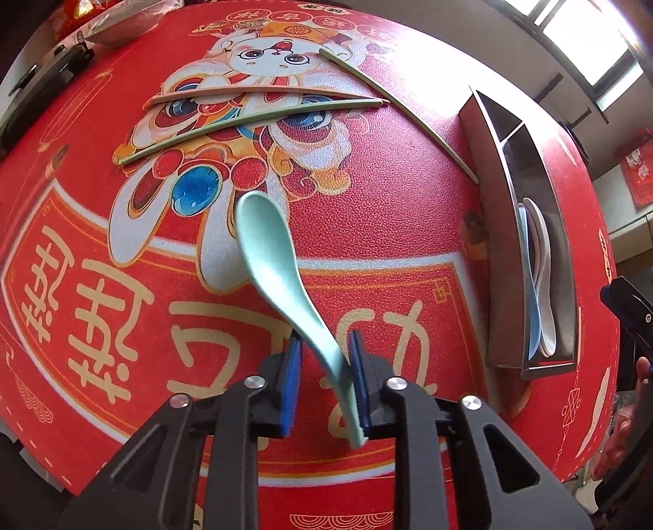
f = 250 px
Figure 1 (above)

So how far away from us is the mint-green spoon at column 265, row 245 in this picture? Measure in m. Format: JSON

{"answer_m": 0.115}

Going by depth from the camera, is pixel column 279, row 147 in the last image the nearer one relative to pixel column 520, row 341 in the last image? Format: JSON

{"answer": false}

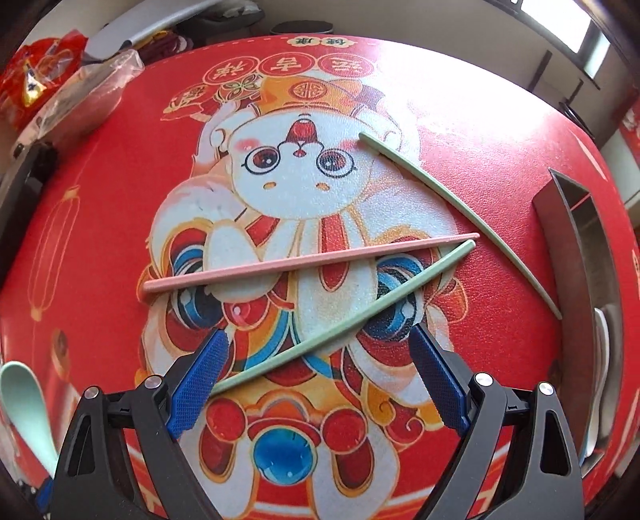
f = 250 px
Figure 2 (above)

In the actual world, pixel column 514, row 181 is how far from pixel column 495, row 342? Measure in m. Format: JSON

{"answer_m": 0.156}

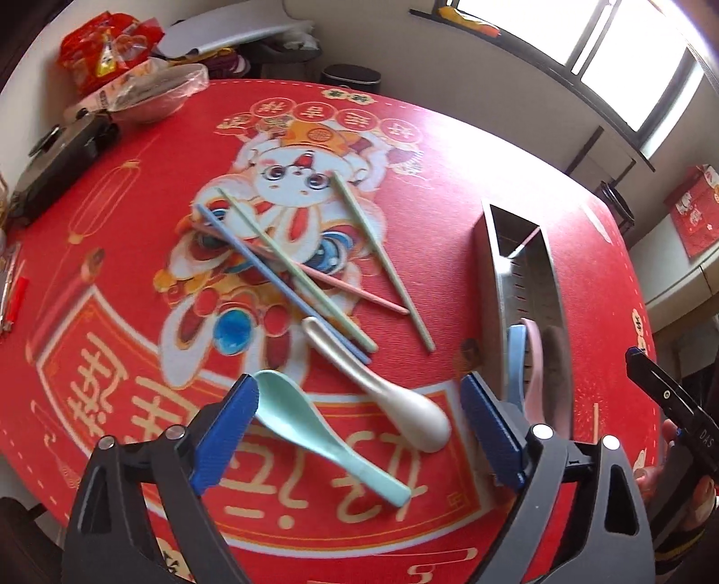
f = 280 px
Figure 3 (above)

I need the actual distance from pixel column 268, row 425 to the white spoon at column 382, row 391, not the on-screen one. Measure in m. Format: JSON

{"answer_m": 0.086}

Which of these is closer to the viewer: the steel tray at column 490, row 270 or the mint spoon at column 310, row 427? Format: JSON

{"answer": "mint spoon"}

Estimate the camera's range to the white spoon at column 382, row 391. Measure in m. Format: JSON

{"answer_m": 0.197}

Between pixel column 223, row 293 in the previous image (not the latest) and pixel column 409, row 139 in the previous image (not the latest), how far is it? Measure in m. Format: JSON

{"answer_m": 0.184}

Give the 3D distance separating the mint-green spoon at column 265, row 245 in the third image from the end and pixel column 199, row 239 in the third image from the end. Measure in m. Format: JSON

{"answer_m": 0.051}

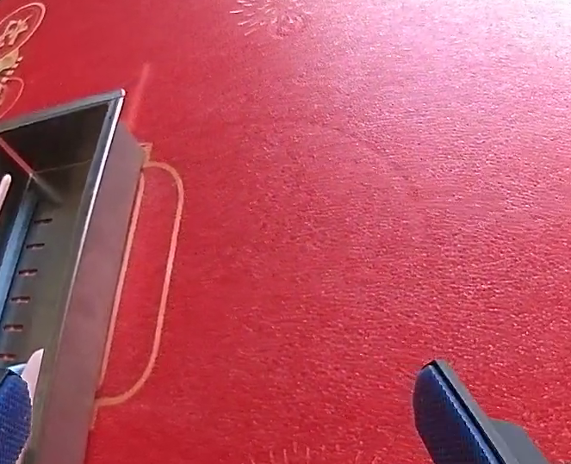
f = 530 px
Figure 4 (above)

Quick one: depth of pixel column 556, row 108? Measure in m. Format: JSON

{"answer_m": 0.226}

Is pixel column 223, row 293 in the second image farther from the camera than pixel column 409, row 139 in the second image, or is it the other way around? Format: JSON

{"answer": "pixel column 409, row 139 in the second image"}

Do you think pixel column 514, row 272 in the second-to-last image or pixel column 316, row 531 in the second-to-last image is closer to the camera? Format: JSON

{"answer": "pixel column 316, row 531 in the second-to-last image"}

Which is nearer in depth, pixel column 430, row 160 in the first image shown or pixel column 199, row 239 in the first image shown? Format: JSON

{"answer": "pixel column 199, row 239 in the first image shown"}

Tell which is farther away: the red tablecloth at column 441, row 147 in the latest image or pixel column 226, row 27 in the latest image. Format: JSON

{"answer": "pixel column 226, row 27 in the latest image"}

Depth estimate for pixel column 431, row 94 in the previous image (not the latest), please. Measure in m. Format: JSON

{"answer_m": 0.942}

